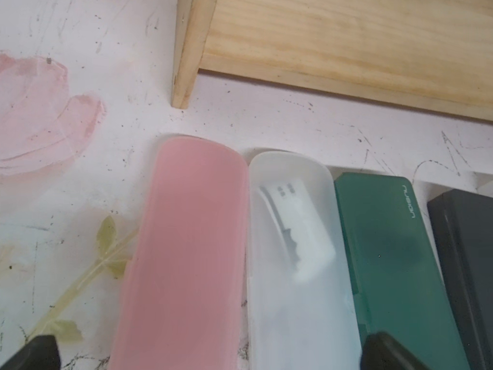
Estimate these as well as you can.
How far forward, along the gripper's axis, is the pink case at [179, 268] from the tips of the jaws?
101 millimeters in the pointing direction.
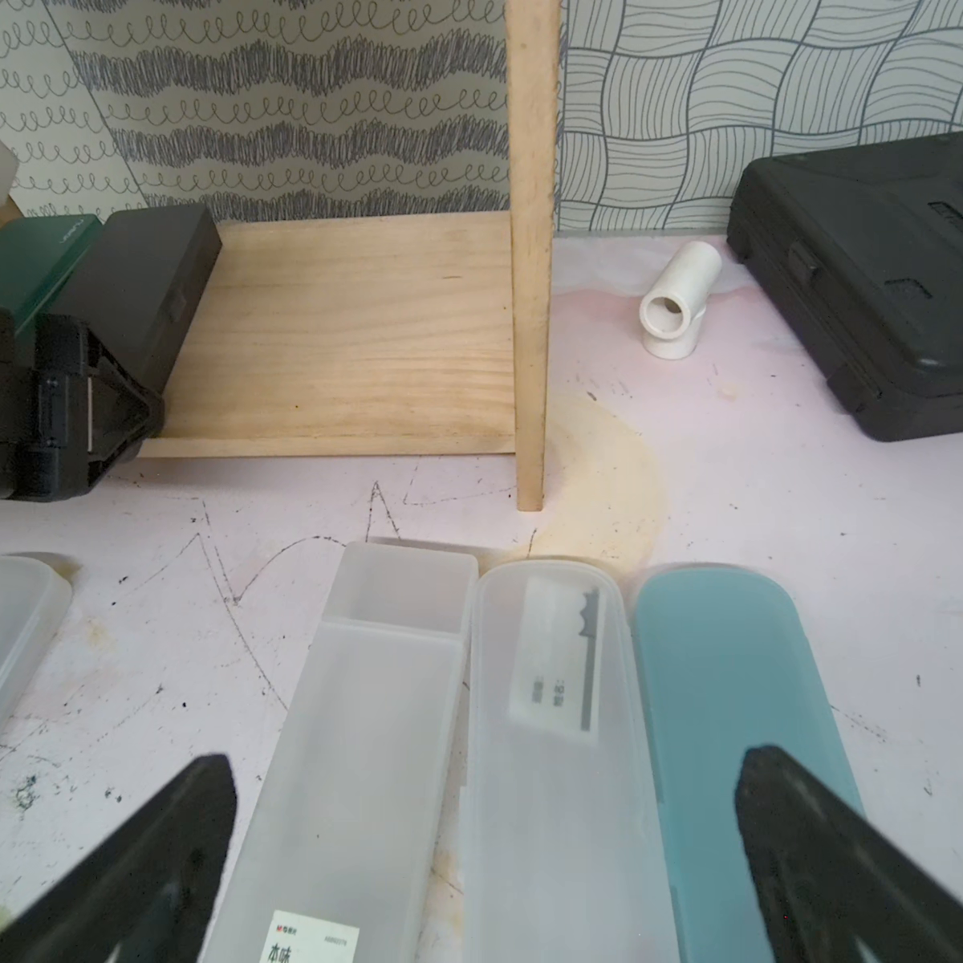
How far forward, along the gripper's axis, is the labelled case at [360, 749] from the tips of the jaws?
91 millimeters in the pointing direction.
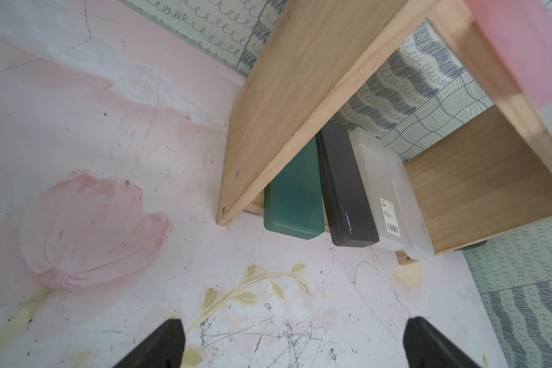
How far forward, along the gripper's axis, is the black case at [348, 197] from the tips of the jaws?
229 millimeters in the pointing direction.
